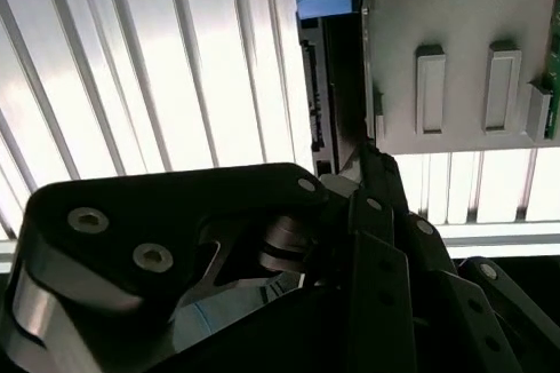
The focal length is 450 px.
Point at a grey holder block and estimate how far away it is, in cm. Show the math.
Position in the image: (505, 57)
Edges: (498, 132), (506, 43)
Span in pixels = sqrt((506 - 498)^2 + (132 - 43)^2) = 89 px
Physical span ≈ 5.8 cm
Distance from the camera = focal length * physical span / span in pixels = 450 * 5.8 / 89 = 29.3 cm
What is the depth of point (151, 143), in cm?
34.3
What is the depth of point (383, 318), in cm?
7.8
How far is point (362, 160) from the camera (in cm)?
15.0
